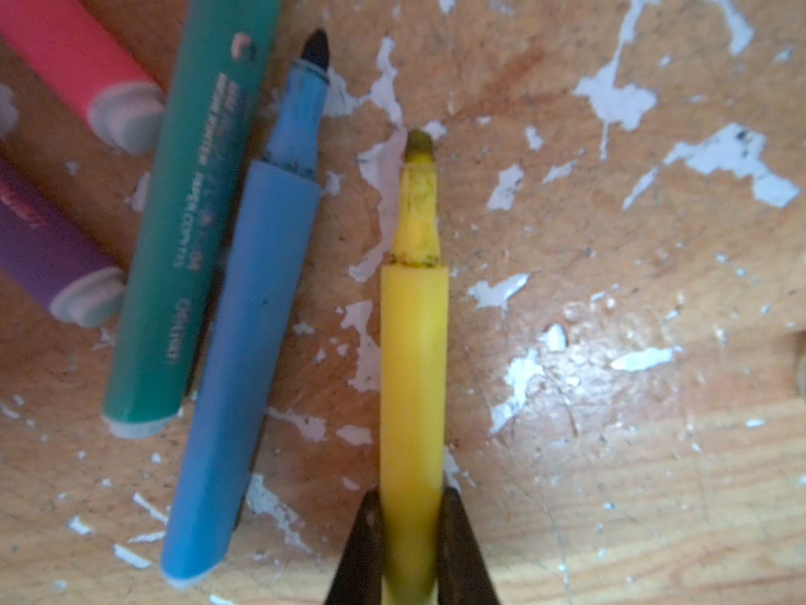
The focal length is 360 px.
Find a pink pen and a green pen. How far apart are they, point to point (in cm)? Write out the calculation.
Pink pen: pixel (54, 34), depth ≈ 6.8 cm
Green pen: pixel (231, 27), depth ≈ 6.7 cm
Gap across the image ≈ 3.4 cm
Depth gap = 6.8 - 6.7 = 0.1 cm
Straight-line distance = √(gap across the image² + depth gap²) = √(3.4² + 0.1²) = 3.4 cm
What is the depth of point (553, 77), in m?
0.079
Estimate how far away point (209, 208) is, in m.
0.075
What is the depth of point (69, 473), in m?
0.098
